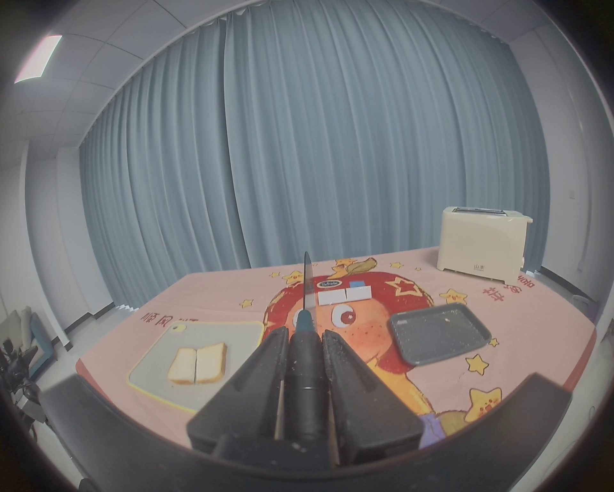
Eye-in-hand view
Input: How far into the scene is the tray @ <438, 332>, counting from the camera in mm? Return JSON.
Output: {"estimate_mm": 206}
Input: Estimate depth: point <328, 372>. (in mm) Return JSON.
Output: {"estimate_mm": 63}
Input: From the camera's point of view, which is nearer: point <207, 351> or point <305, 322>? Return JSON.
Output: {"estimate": "point <305, 322>"}
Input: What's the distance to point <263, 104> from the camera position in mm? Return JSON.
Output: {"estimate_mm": 841}
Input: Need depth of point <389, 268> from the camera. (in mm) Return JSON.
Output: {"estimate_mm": 451}
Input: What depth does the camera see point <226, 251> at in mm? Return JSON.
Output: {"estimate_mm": 1164}
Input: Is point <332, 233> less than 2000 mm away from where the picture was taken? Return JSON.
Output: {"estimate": true}
